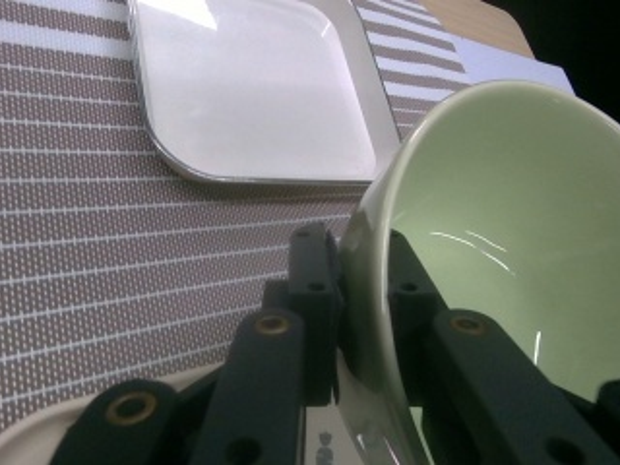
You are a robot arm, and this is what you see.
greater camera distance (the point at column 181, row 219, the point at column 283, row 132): the point at column 283, row 132
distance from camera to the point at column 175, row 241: 17.9cm
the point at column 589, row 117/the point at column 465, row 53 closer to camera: the point at column 589, row 117
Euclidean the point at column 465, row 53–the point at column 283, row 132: 24.9cm
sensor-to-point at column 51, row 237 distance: 15.4cm
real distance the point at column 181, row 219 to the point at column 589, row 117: 15.1cm
